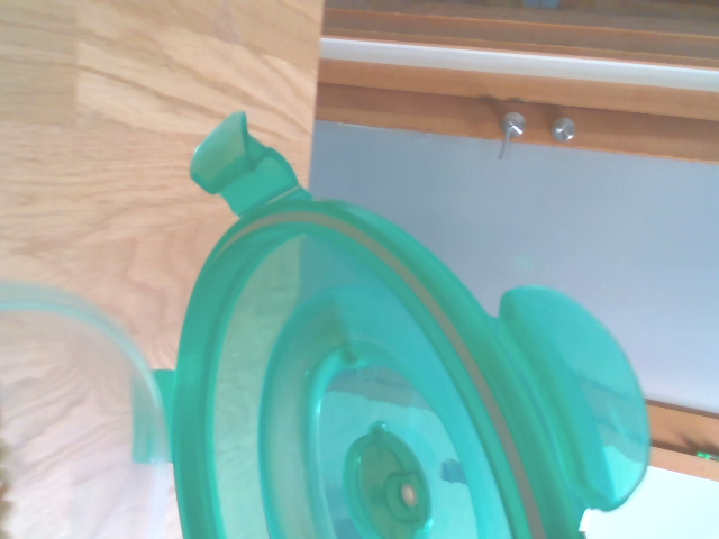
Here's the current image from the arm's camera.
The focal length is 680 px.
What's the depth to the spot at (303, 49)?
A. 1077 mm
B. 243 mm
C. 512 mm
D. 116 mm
C. 512 mm
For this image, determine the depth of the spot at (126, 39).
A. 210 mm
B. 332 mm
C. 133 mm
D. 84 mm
B. 332 mm
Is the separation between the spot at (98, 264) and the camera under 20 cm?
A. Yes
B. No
B. No
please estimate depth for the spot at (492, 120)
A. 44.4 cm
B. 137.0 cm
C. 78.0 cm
B. 137.0 cm
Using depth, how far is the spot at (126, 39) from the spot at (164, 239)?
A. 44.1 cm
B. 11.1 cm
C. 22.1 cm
B. 11.1 cm
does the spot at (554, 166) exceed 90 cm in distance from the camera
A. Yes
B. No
A. Yes
